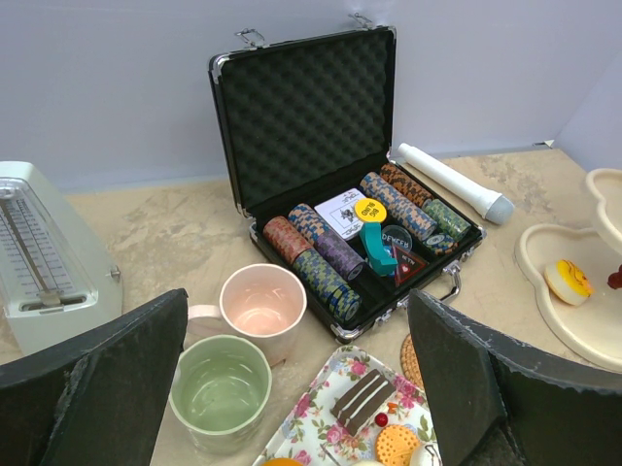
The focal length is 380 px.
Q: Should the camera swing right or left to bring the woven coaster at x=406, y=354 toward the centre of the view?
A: Right.
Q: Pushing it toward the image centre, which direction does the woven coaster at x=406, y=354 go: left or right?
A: Left.
